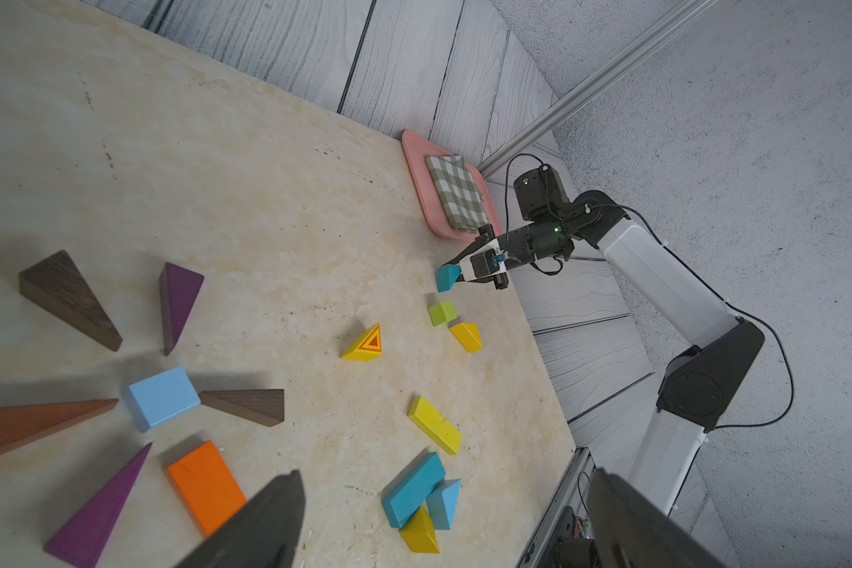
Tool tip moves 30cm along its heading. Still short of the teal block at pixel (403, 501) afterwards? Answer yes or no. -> no
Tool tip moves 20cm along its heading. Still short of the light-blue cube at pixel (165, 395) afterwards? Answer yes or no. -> no
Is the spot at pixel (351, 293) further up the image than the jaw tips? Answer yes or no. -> yes
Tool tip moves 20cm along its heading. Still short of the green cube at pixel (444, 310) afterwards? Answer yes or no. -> yes
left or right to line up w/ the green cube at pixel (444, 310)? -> right
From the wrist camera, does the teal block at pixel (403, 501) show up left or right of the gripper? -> left
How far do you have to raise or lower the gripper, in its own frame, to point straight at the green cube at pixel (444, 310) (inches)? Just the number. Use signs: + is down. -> 5.7
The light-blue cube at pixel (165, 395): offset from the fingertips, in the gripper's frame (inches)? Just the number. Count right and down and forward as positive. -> (-7.3, 2.4, 4.1)
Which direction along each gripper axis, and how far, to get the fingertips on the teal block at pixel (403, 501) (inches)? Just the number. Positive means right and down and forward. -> (-1.5, 9.7, 6.1)
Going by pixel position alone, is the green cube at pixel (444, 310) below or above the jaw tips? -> above
